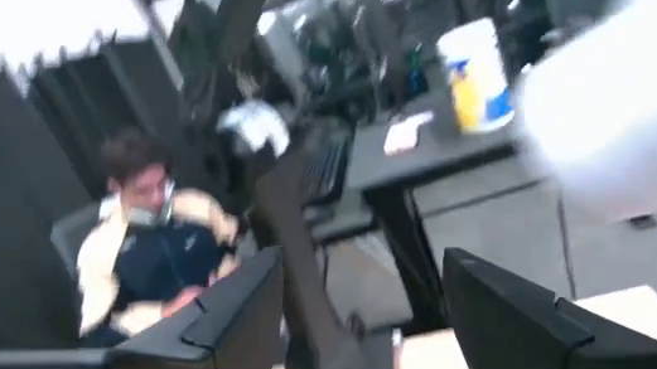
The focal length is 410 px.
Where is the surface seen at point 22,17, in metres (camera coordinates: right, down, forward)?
(-1.662, -0.908, 2.226)

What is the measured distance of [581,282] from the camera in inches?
67.83

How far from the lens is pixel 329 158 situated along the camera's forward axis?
1334 mm

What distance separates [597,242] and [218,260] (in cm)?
172.3

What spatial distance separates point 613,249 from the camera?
6.004ft

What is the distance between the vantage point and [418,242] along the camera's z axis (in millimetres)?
955

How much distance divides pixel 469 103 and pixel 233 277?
85.0 cm

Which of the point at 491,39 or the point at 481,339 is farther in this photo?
the point at 491,39

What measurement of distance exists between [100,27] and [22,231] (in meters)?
1.37

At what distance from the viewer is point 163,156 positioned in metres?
1.40

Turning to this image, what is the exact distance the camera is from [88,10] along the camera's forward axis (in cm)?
249.0

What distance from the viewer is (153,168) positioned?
4.462ft

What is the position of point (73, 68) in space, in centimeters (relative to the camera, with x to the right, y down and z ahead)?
(-133.9, -60.9, 215.7)

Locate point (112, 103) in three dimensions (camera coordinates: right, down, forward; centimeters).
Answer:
(-119.9, -44.8, 228.2)

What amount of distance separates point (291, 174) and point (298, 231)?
0.05m

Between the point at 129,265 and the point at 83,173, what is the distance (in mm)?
987

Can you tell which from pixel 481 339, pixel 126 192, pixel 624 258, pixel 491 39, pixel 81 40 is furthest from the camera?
pixel 81 40

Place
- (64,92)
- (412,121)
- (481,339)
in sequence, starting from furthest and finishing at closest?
(64,92), (412,121), (481,339)

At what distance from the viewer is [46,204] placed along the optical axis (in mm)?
1905

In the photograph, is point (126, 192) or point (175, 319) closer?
point (175, 319)

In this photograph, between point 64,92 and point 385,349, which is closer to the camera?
point 385,349

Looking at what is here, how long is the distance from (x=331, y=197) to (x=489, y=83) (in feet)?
1.49

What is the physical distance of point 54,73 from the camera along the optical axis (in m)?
2.10
